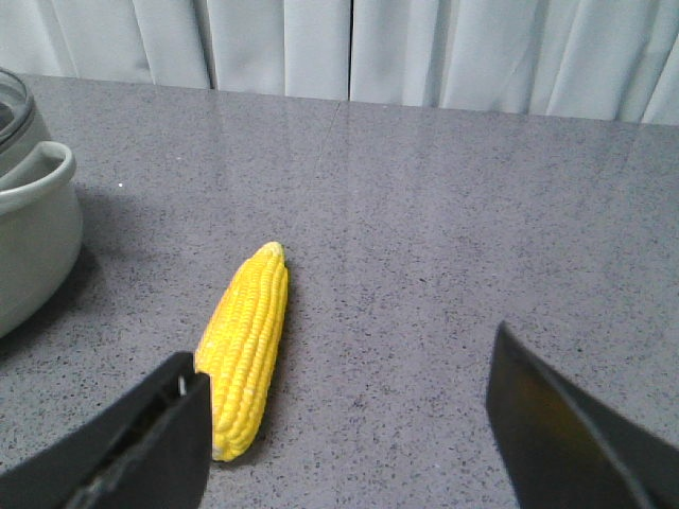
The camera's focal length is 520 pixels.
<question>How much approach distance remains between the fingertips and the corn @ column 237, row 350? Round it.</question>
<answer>Estimated 17 centimeters.</answer>
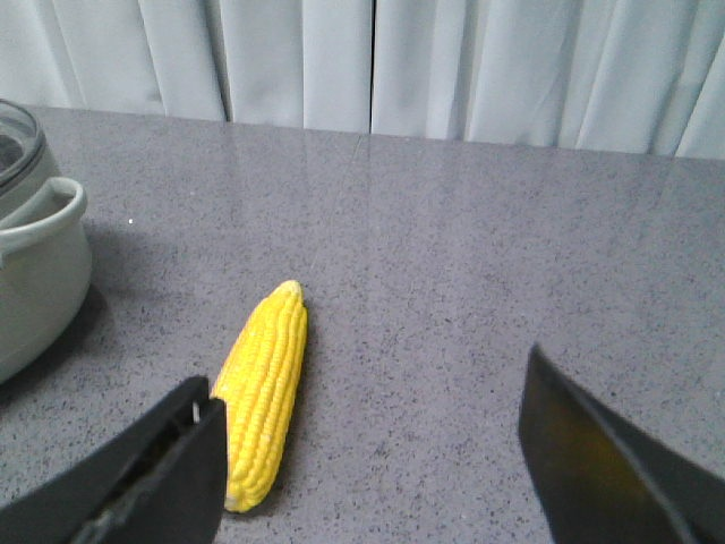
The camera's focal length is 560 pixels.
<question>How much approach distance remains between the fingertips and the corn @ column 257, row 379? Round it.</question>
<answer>Estimated 19 centimeters.</answer>
